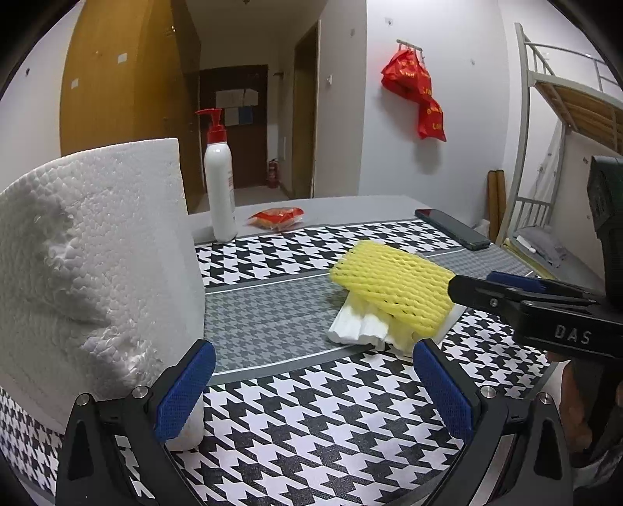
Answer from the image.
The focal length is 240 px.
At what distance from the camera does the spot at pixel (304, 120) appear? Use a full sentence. From the lens, the spot at pixel (304, 120) is about 2308 millimeters away.
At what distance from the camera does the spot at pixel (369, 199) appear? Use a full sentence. From the lens, the spot at pixel (369, 199) is about 543 millimeters away.
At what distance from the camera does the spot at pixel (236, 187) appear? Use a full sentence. From the lens, the spot at pixel (236, 187) is about 3559 millimeters away.
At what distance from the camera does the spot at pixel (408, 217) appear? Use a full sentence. From the lens, the spot at pixel (408, 217) is about 456 millimeters away.
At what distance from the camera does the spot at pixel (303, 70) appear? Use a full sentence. From the lens, the spot at pixel (303, 70) is about 1950 millimeters away.
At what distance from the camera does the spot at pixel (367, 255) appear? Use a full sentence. From the lens, the spot at pixel (367, 255) is about 223 millimeters away.
